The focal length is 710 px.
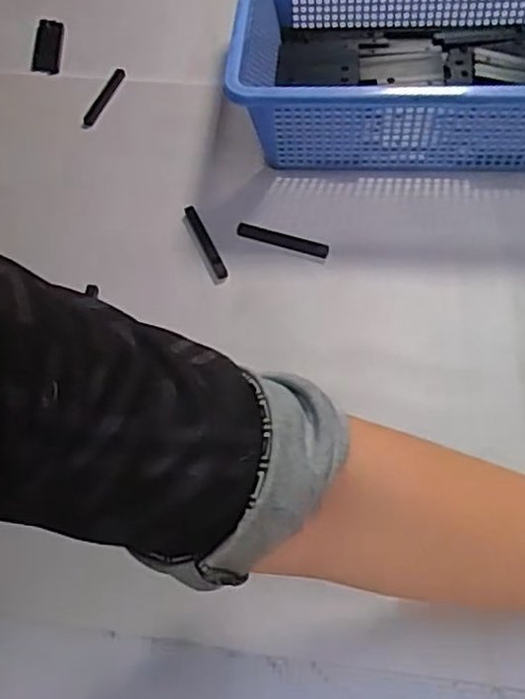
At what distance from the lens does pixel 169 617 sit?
1.409 ft

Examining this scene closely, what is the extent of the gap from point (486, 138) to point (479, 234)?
0.08 metres

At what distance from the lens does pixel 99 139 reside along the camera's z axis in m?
0.67

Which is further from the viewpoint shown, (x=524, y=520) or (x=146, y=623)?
(x=146, y=623)

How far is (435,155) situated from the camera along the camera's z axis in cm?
58.2

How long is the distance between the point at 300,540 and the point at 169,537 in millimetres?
76

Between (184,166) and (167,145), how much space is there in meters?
0.03

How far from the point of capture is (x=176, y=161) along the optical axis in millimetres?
652

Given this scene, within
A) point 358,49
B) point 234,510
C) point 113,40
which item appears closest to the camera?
point 234,510

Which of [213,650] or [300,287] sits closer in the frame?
[213,650]

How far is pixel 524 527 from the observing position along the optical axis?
1.107 ft

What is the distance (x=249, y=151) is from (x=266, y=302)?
0.541 feet

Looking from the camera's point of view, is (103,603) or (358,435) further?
(103,603)

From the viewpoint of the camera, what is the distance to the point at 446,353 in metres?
0.50

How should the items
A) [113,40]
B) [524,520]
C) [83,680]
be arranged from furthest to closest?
1. [113,40]
2. [83,680]
3. [524,520]

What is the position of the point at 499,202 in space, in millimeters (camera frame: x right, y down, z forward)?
(195, -121, 580)

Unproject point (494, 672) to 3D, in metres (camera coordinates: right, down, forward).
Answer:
(0.126, 0.175, 0.399)

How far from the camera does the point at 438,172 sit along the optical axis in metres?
0.60

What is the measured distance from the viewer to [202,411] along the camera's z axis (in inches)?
10.81

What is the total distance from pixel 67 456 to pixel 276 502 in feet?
0.29

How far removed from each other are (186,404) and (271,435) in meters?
0.04

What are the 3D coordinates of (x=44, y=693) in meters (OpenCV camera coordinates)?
(-0.123, 0.194, 0.413)

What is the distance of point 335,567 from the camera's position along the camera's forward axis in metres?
0.34
